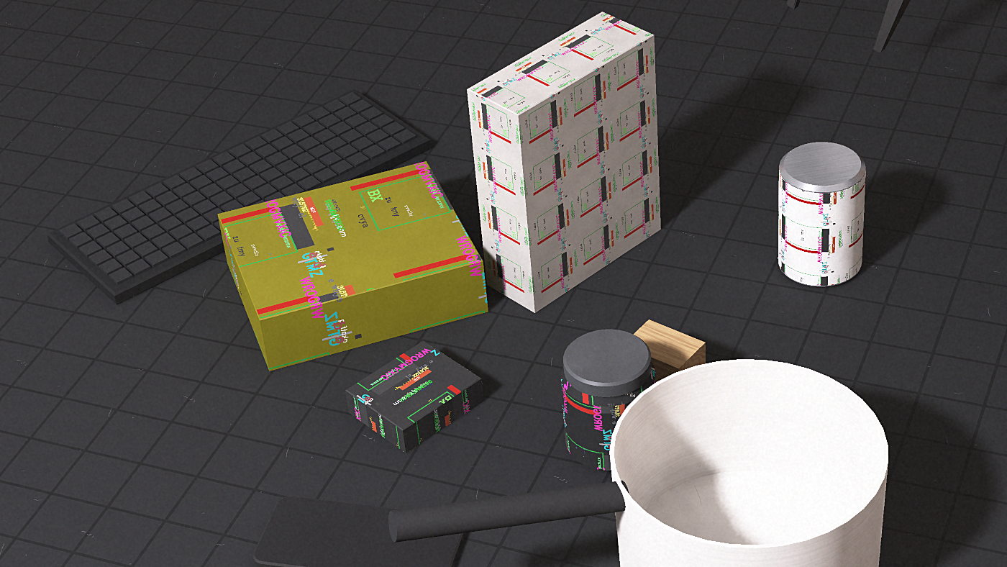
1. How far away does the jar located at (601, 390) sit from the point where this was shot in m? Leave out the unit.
1.57
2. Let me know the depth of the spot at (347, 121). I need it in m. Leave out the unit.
2.03
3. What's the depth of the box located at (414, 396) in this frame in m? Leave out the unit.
1.68
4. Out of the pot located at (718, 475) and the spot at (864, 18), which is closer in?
pot located at (718, 475)
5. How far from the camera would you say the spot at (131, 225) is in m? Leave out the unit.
1.92
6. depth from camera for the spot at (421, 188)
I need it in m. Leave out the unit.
1.85
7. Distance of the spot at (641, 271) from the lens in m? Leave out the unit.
1.83
